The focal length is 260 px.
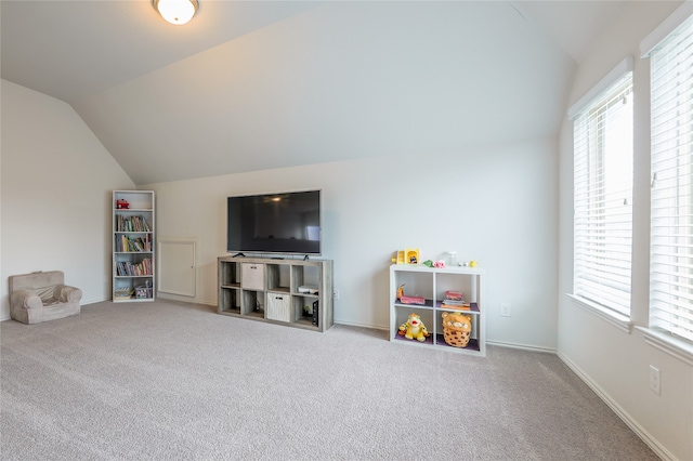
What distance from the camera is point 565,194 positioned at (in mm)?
2182

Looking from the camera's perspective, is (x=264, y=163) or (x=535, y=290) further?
(x=264, y=163)

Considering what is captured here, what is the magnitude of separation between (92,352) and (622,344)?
3905 mm

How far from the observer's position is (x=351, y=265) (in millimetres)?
3068

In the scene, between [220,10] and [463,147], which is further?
[463,147]

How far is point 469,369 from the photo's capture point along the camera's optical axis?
203 cm

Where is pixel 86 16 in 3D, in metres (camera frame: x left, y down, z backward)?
(2.08, -1.70, -2.10)

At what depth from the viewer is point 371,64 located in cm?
218

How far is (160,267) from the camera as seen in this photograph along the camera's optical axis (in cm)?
429

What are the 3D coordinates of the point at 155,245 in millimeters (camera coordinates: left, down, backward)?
(3137, 240, -4324)

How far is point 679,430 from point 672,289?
0.61 meters

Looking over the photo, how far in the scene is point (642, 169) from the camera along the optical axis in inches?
54.4

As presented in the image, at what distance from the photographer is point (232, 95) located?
108 inches

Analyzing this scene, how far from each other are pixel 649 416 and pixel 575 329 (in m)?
0.75

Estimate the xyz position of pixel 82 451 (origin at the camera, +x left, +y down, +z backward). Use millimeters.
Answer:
(1265, 1062, -1264)

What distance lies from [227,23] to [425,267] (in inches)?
104

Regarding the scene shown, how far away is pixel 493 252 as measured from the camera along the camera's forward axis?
2.51m

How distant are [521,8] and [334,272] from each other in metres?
2.74

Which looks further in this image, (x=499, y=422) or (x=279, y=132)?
(x=279, y=132)

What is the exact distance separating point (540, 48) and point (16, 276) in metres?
5.84

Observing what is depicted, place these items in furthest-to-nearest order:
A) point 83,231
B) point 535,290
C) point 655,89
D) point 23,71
point 83,231 → point 23,71 → point 535,290 → point 655,89

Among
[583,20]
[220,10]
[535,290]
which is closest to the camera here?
[583,20]

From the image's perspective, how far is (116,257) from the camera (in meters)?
4.20
